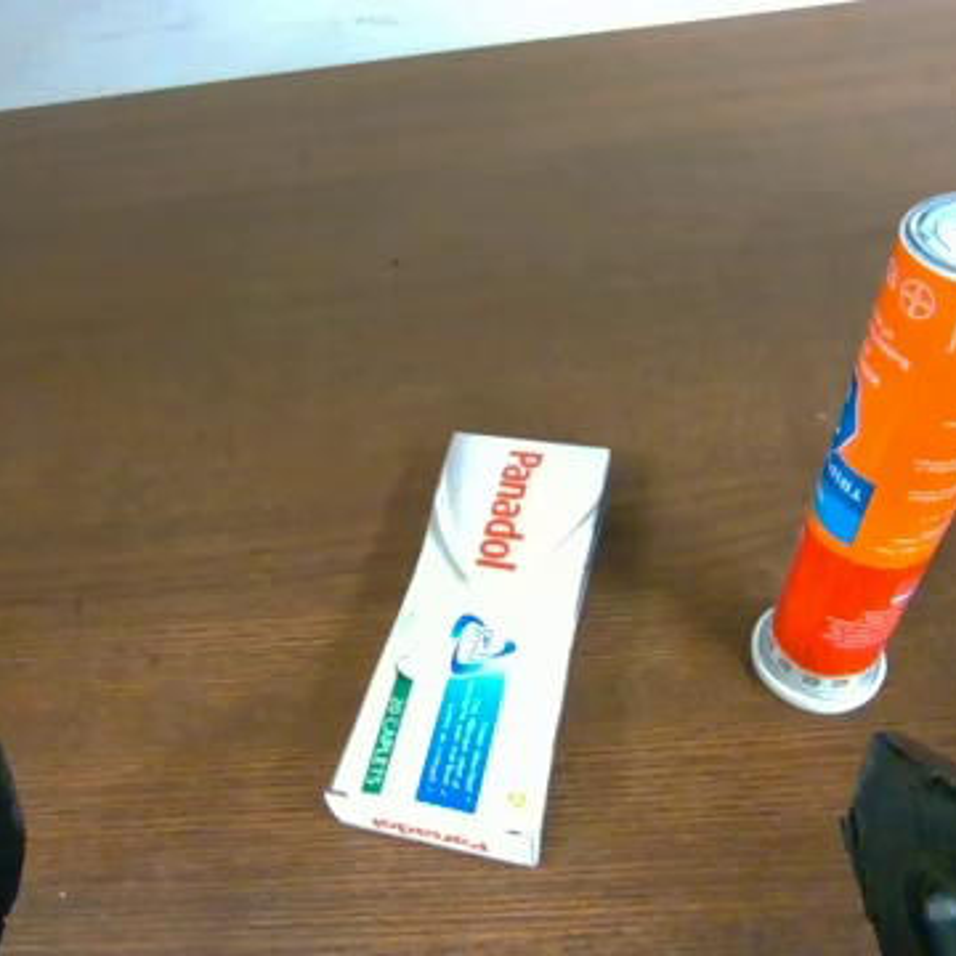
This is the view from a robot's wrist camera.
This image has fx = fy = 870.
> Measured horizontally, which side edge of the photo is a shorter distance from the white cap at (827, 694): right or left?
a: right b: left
a
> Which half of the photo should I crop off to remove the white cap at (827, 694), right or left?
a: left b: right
b
